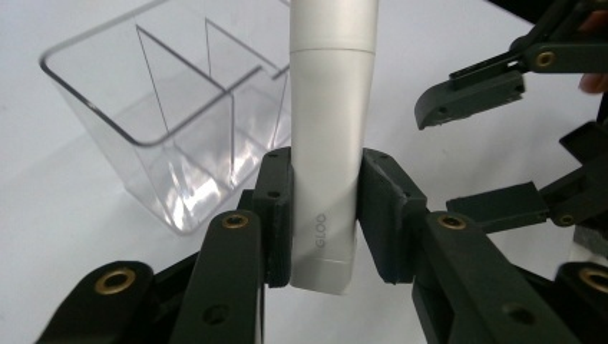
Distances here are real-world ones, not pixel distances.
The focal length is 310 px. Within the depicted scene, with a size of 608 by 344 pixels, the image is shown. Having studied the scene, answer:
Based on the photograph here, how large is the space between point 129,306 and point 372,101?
0.272 m

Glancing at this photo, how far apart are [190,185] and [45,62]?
75mm

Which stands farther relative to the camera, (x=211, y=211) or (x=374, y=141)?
(x=374, y=141)

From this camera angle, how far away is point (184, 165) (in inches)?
5.18

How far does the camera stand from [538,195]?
0.152m

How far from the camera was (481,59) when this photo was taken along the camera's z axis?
1.185 ft

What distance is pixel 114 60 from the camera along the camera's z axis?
0.499ft

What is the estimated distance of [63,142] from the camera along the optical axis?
0.213 metres

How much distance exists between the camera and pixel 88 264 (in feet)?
0.589

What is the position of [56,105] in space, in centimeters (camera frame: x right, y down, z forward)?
(-18.1, -4.9, 22.6)

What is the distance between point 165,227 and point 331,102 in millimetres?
158

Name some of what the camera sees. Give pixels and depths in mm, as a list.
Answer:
- white tube [326,144]: 90 mm

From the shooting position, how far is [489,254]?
0.201ft

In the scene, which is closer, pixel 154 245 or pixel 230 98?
pixel 230 98

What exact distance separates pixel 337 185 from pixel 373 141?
7.10 inches

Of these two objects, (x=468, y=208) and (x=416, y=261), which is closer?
(x=416, y=261)

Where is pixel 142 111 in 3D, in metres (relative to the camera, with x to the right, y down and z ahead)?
(-0.122, -0.046, 0.236)

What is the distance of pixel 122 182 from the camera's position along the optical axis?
20.6 cm
